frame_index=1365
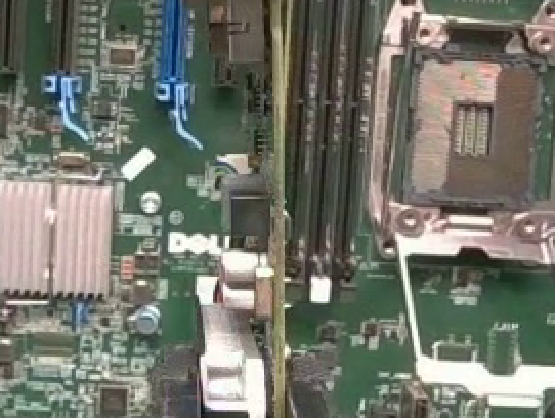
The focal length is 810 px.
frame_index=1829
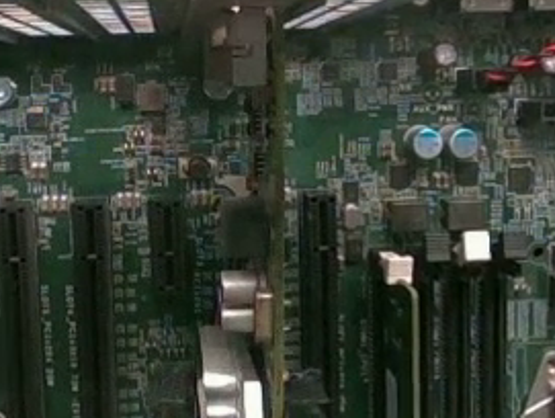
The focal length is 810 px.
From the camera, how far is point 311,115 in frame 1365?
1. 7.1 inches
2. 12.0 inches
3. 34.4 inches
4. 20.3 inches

2.

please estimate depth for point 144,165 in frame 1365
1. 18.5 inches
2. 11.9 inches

2.

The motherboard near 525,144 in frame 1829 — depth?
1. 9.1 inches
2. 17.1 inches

1.

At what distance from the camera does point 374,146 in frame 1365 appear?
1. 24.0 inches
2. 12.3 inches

2.

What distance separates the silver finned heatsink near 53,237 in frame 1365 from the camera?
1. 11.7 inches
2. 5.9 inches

1.

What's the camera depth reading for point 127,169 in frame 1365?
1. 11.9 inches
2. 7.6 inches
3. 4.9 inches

1.

